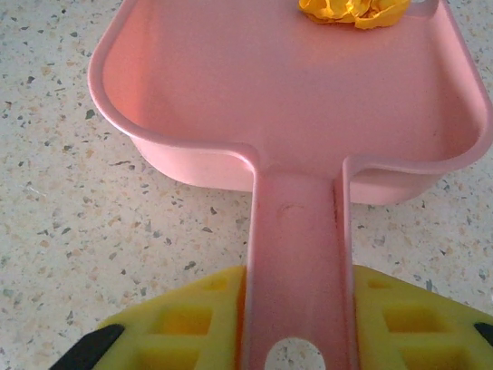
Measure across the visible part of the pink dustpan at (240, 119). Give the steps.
Real size ≈ 11.0 cm
Edges: (102, 38), (382, 204)
Size in the image = √((382 - 102)² + (204 - 38)²) = 326 px
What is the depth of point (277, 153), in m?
0.14
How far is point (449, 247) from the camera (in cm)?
15.4
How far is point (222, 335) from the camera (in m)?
0.07
